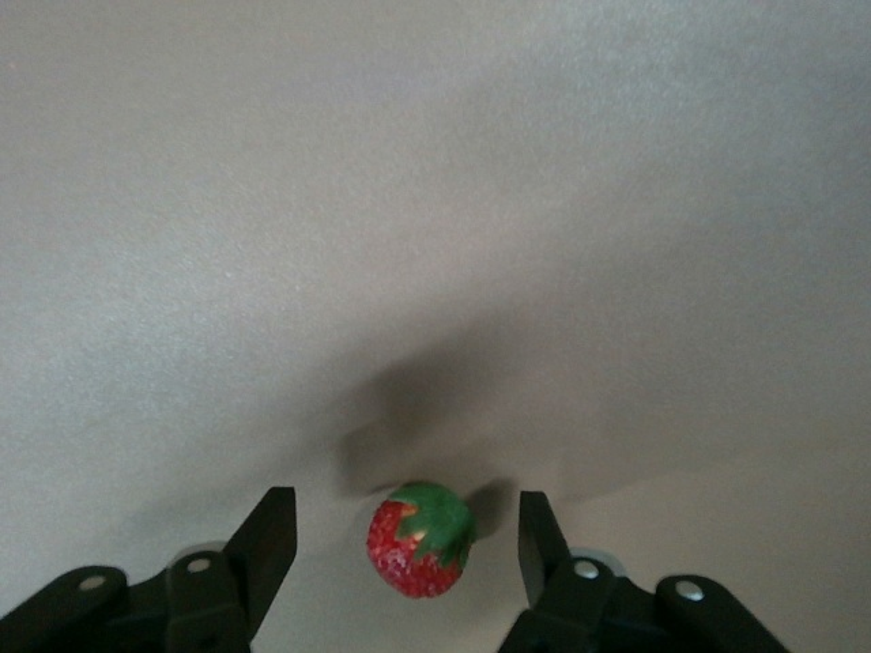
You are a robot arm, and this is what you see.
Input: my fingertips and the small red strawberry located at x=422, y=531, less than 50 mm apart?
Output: yes
